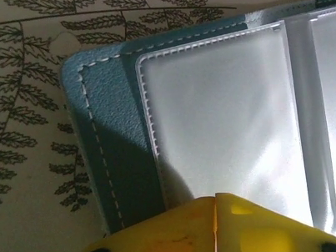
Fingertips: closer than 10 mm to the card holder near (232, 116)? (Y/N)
N

